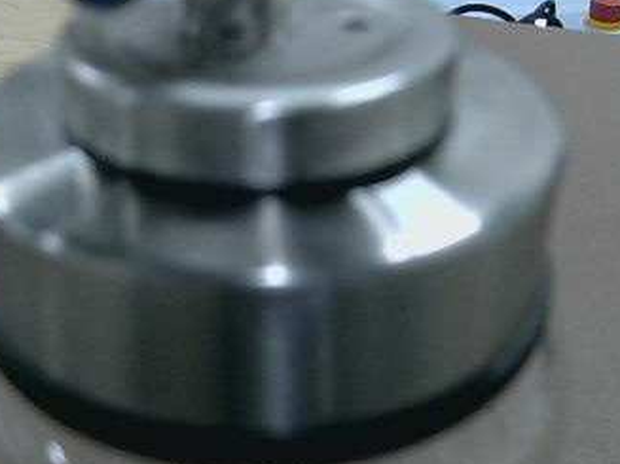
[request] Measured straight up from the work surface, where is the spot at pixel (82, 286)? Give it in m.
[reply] 0.067
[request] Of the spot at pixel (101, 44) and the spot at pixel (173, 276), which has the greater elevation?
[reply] spot at pixel (101, 44)
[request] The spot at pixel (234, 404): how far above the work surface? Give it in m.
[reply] 0.039
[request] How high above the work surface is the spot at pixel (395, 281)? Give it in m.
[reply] 0.055
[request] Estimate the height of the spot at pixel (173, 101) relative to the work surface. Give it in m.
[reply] 0.105
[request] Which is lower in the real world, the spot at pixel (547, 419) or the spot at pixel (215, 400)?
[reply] spot at pixel (547, 419)
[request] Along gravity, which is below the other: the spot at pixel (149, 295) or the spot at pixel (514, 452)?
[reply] spot at pixel (514, 452)
